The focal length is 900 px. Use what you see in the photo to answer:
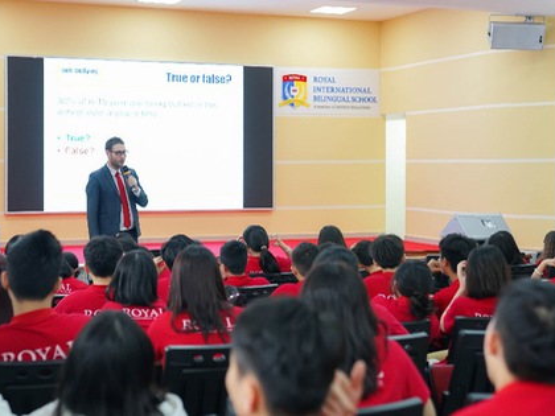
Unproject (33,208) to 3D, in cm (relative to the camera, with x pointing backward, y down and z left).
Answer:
(-1246, 0, 336)

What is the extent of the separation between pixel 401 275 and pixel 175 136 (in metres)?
9.29

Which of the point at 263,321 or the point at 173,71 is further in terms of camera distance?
the point at 173,71

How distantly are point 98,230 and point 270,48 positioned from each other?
6454 mm

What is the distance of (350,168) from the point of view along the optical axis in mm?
14359

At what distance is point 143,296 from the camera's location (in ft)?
12.0

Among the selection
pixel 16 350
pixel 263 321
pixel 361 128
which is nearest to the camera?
pixel 263 321

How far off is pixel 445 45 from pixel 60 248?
417 inches

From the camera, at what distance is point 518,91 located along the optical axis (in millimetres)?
11837

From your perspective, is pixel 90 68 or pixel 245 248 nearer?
pixel 245 248

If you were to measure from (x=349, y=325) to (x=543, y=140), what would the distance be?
391 inches

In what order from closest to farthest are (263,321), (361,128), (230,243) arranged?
(263,321) < (230,243) < (361,128)

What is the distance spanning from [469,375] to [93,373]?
1994 millimetres

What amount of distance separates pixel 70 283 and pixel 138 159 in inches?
304

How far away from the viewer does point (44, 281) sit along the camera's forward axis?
9.89 feet

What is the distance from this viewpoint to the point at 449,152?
42.6 ft

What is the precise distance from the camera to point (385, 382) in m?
2.45

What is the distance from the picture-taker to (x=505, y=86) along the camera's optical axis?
11963 millimetres

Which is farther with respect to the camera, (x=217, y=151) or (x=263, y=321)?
(x=217, y=151)

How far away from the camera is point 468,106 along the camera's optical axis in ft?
41.2

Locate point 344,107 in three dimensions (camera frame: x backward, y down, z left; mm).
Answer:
(-14172, -1576, -1047)

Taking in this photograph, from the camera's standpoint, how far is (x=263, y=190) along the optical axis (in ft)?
45.0

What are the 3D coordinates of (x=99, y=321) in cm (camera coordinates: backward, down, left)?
(-197, 25, 39)
